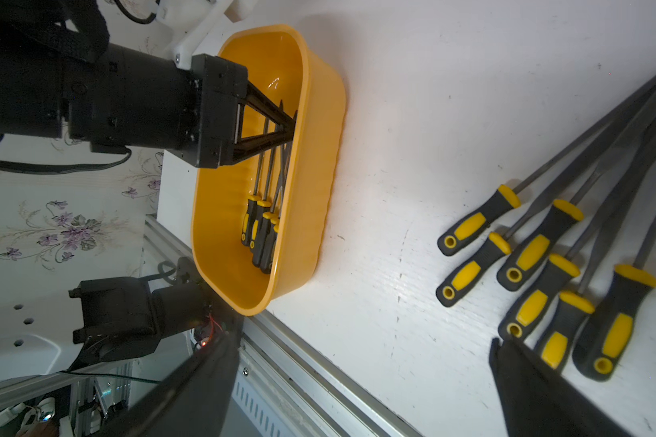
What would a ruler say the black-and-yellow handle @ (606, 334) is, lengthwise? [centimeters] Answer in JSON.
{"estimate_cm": 6.1}
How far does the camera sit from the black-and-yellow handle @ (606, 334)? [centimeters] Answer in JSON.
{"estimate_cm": 14.3}
